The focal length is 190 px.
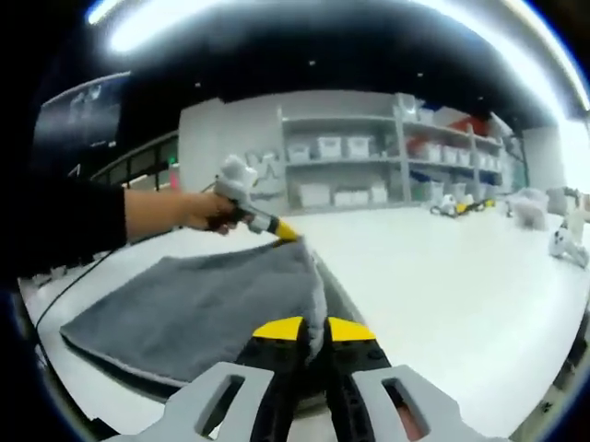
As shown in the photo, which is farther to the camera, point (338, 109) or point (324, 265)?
point (338, 109)

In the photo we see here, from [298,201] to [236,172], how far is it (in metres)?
2.160

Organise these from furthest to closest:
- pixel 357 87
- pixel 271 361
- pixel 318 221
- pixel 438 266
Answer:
pixel 357 87
pixel 318 221
pixel 438 266
pixel 271 361

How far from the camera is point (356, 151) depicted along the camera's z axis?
85.50 inches

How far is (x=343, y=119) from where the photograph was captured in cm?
211.7

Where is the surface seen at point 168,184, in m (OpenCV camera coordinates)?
(-2.738, -0.884, 3.078)

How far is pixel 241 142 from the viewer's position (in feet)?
8.430

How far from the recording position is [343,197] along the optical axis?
8.146 feet

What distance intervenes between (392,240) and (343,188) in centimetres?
248.1

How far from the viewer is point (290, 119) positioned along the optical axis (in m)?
2.056

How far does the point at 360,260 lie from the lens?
32.7 centimetres

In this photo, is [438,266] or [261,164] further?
[261,164]

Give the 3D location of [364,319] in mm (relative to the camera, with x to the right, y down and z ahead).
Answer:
(55, 86, 168)

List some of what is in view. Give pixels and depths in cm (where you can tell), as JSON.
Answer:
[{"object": "white table", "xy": [442, 275], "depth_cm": 21.7}, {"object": "towel", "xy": [203, 304]}]

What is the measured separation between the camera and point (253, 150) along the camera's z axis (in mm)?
2615

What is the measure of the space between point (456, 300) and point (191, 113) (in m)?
3.556

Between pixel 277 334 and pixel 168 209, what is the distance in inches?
12.08

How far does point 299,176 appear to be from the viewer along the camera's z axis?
105.82 inches
